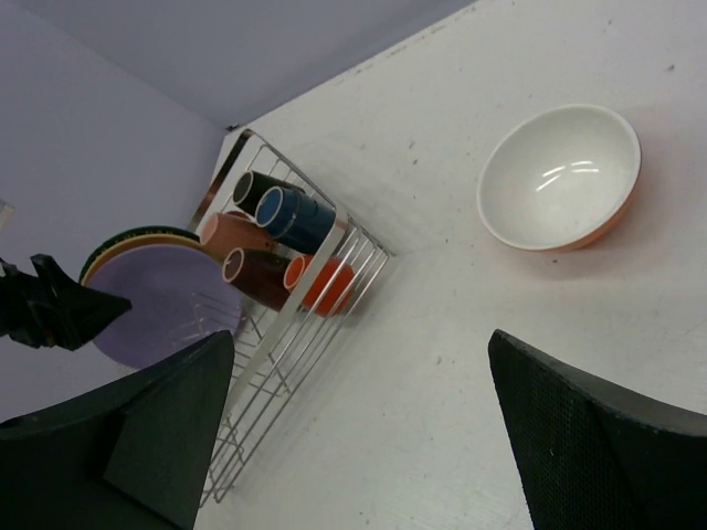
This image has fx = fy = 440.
Query: Is the bowl at column 558, row 181 sitting left or right of the fingertips?
Result: Right
Query: What distance is the bowl at column 558, row 181 from the camera at? Answer in metres. A rough figure will do.
Result: 0.35 m
